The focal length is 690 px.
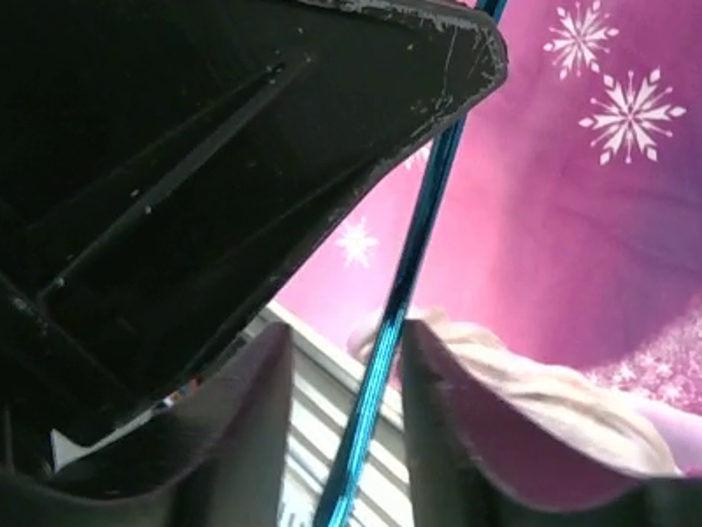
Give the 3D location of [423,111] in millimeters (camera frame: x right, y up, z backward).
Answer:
(12, 25, -110)

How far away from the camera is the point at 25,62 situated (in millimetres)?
80

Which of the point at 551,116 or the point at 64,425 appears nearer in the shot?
the point at 64,425

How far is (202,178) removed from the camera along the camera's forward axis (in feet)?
0.318

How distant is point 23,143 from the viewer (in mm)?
84

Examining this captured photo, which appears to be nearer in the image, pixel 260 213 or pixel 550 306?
pixel 260 213

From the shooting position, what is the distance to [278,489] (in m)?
0.113

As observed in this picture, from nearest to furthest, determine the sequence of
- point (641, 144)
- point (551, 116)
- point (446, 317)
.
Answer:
point (641, 144)
point (551, 116)
point (446, 317)

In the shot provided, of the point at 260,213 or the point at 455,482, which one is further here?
the point at 260,213

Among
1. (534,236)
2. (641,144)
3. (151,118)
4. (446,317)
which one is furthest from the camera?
(446,317)

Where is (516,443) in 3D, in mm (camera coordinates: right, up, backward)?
(20, -22, -84)

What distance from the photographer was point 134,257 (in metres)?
0.097

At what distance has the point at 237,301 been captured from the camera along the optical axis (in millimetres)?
102

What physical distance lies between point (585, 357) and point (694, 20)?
161 mm

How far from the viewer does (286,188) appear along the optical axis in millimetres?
105

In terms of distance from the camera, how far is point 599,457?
1.122ft

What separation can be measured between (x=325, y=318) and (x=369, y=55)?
36.9 cm

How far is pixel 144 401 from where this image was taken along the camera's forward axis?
9.5cm

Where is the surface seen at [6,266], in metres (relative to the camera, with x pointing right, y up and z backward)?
(-0.040, 0.000, -0.080)

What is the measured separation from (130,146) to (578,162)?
0.264m

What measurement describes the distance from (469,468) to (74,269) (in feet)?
0.175

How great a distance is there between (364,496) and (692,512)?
0.459 metres

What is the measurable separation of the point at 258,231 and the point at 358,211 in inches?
12.84
